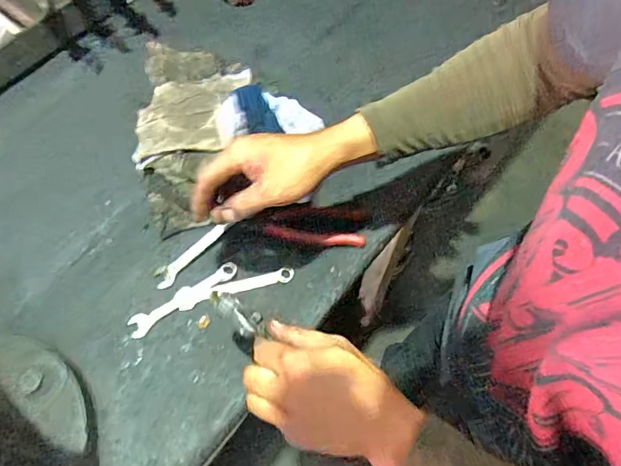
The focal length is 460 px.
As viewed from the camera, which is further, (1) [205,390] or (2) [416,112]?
(1) [205,390]

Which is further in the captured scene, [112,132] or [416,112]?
[112,132]

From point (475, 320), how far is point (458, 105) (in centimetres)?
20.2

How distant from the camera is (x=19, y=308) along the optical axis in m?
0.557

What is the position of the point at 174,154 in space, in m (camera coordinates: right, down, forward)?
(-0.180, -0.103, 0.613)

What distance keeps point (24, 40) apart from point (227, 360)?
0.598 m

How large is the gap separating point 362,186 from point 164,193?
0.893ft

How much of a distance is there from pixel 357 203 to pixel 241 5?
421 millimetres

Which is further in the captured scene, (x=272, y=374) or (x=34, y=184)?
(x=34, y=184)

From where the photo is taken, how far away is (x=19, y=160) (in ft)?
2.245

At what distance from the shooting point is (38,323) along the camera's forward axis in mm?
549

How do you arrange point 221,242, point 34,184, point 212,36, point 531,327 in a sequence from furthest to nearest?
point 212,36 > point 34,184 > point 221,242 > point 531,327

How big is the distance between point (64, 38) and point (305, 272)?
0.550 m

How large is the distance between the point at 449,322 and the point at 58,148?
0.603 metres

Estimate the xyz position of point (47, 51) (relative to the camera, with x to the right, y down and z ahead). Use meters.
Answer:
(-0.419, -0.288, 0.740)

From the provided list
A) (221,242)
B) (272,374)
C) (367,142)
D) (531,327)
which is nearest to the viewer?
(531,327)

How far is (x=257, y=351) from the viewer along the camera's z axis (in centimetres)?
39.5

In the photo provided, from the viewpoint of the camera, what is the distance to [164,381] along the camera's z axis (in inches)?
21.26

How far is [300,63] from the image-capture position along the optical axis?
2.436ft

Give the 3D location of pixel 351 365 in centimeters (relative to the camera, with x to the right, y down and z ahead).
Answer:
(3.3, 10.6, 37.1)

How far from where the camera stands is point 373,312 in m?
0.626

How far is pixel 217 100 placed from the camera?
648 millimetres

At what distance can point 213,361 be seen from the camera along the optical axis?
550mm
